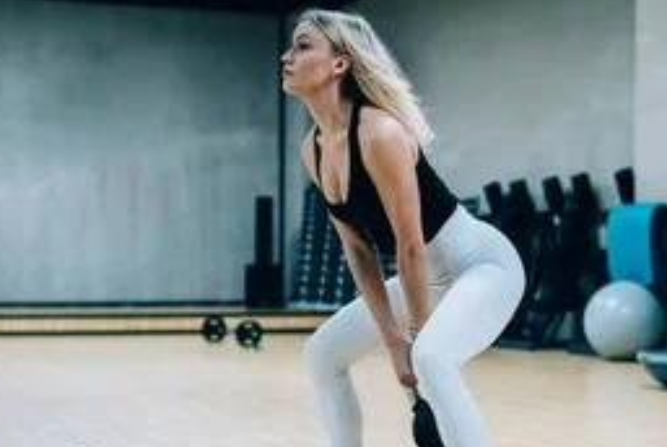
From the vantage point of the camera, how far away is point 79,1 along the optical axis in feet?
49.1

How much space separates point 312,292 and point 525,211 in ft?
13.7

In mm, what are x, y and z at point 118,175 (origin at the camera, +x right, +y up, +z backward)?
(-2325, 519, -15001)

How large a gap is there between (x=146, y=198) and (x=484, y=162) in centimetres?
436

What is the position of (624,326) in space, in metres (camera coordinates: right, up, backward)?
(1.95, -0.69, -9.10)

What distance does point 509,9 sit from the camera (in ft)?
39.6

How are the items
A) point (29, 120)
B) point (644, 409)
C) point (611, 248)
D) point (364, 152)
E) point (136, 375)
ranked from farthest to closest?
point (29, 120)
point (611, 248)
point (136, 375)
point (644, 409)
point (364, 152)

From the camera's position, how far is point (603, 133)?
35.3 ft

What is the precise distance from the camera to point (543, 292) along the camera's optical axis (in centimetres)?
1061

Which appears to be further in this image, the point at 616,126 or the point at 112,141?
the point at 112,141

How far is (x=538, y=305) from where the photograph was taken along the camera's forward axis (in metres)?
10.6

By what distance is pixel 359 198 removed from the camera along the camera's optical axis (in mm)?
2978

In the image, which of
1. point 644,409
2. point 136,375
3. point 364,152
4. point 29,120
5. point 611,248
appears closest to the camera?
point 364,152

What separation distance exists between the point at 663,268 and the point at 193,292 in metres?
6.96

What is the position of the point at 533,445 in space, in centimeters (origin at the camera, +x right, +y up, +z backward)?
(73, -81, -498)

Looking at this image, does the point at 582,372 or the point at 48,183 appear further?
the point at 48,183

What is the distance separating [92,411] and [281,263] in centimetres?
955

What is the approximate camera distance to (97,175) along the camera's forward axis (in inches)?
587

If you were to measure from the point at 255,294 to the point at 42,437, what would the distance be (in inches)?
363

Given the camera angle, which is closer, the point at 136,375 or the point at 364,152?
the point at 364,152

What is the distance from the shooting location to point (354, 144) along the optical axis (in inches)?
115

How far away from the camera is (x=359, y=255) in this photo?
312 cm

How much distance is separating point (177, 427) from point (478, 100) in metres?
7.47
